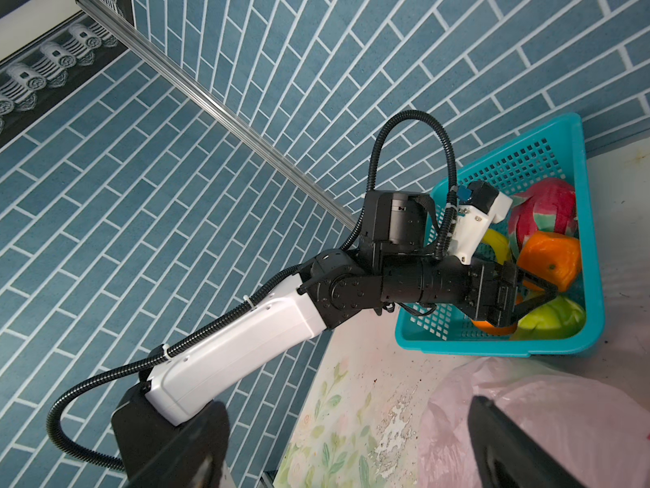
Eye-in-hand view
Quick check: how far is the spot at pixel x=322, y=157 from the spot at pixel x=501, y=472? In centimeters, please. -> approximately 79.8 centimeters
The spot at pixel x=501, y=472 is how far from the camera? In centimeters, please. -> approximately 7.1 centimeters
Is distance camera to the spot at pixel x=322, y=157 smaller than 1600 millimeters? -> yes
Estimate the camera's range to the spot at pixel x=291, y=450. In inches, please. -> approximately 26.4 inches
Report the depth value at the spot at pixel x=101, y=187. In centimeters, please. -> approximately 67.5 centimeters
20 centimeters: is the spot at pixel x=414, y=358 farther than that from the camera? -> yes
